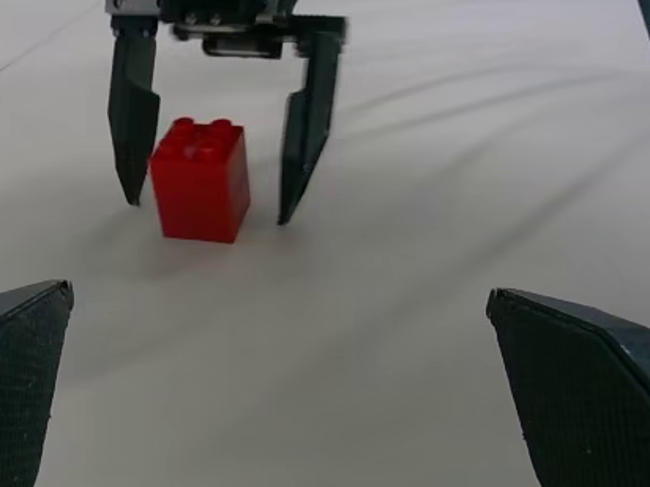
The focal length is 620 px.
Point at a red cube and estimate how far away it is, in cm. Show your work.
Pixel: (197, 163)
Edge pixels: (200, 125), (200, 238)
Span in pixels = 238 − 125 = 113 px
Real span ≈ 4.8 cm
Depth = focal length × real span ÷ span in pixels = 620 × 4.8 ÷ 113 = 26.3 cm
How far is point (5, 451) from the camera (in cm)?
7.3
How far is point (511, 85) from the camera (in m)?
0.358
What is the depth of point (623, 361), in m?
0.070
